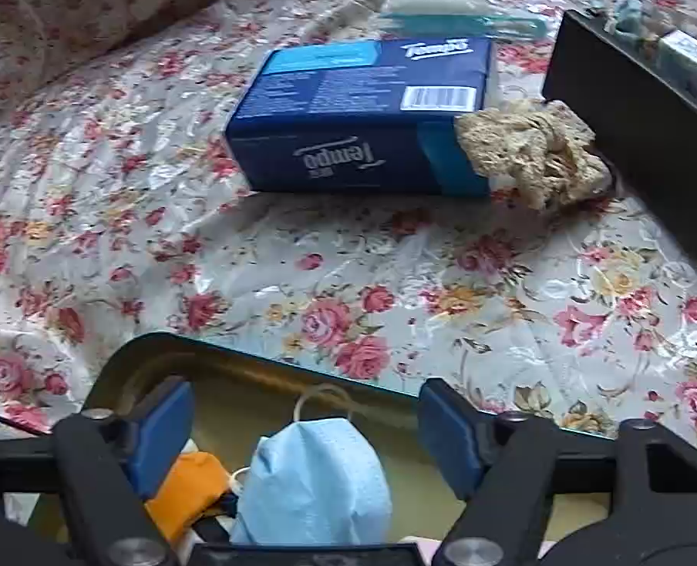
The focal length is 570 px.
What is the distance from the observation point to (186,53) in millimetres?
545

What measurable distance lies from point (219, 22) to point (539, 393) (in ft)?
1.673

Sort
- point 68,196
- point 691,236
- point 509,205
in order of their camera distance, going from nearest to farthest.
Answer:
point 691,236 → point 509,205 → point 68,196

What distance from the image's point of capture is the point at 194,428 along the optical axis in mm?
287

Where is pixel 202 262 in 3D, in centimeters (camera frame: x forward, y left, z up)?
(35.2, 9.1, 1.3)

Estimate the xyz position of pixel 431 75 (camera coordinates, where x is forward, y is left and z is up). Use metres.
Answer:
(0.309, -0.048, 0.117)

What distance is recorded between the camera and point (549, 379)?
0.256m

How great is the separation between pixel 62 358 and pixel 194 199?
5.68 inches

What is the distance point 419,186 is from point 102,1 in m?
0.547

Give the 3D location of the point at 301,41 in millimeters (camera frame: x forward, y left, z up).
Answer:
(464, 38, 208)

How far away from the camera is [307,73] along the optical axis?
341 mm

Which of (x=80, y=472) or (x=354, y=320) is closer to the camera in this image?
(x=80, y=472)

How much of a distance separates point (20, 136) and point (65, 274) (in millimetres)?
258

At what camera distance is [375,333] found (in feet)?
0.967

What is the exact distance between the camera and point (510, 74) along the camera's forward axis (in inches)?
15.28

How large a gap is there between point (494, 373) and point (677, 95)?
0.560ft

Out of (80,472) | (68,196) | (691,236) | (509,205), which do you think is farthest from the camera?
(68,196)

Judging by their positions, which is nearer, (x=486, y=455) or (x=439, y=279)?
(x=486, y=455)

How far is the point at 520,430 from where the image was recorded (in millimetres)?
91

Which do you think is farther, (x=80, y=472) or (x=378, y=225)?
(x=378, y=225)

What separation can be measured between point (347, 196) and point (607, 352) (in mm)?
182

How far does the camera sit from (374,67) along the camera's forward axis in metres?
0.327

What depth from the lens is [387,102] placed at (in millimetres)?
303
